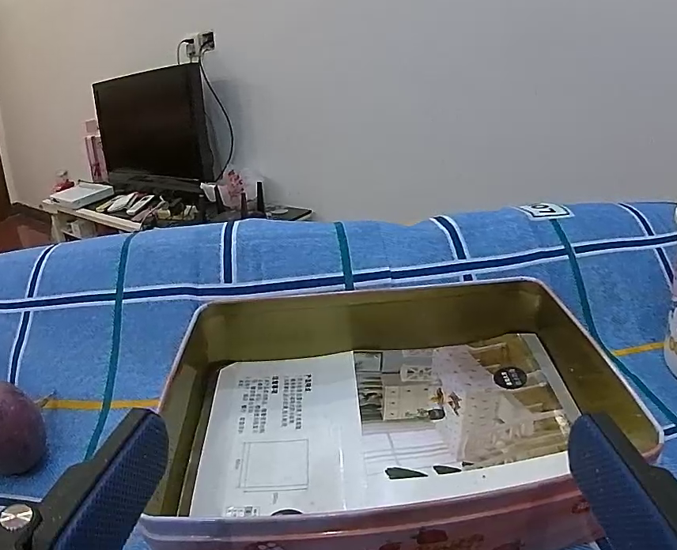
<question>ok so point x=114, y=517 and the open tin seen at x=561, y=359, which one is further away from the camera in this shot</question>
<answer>open tin seen at x=561, y=359</answer>
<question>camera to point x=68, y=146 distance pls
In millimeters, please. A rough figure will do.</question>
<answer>2588</answer>
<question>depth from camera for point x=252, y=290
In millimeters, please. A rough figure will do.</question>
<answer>308</answer>
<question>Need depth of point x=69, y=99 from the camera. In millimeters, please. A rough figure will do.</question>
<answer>2415</answer>
